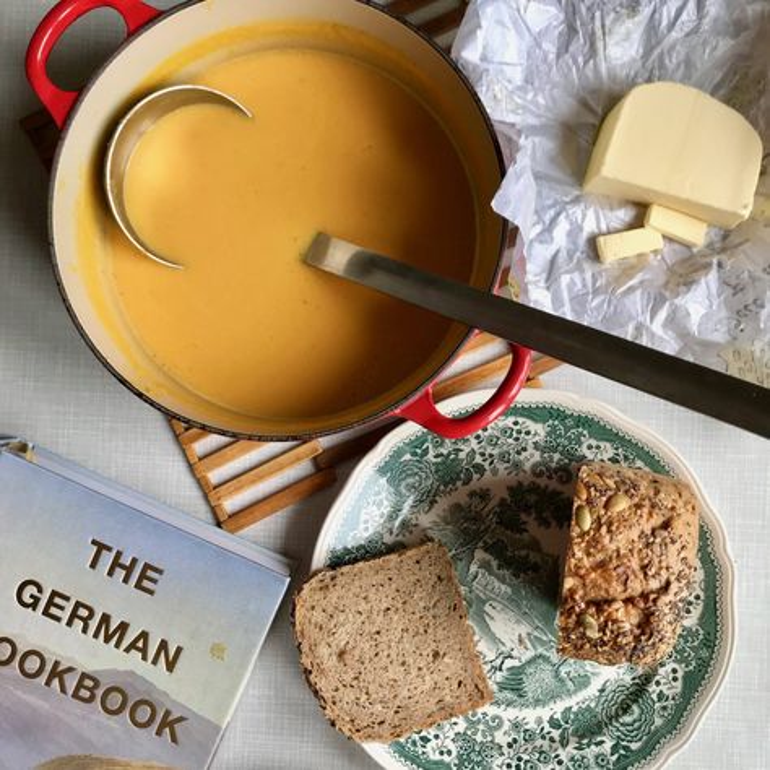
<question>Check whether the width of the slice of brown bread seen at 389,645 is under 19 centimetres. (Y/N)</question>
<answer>Y.</answer>
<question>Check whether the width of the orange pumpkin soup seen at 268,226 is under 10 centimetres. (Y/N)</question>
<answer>N.</answer>
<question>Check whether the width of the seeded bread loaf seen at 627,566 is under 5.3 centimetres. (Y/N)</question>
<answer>N.</answer>
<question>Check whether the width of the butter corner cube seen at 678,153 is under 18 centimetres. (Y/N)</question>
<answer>Y.</answer>
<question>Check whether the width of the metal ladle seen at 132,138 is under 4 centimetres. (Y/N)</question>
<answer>N.</answer>
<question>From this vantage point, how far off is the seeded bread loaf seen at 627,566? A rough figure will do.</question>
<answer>0.85 metres or so.</answer>
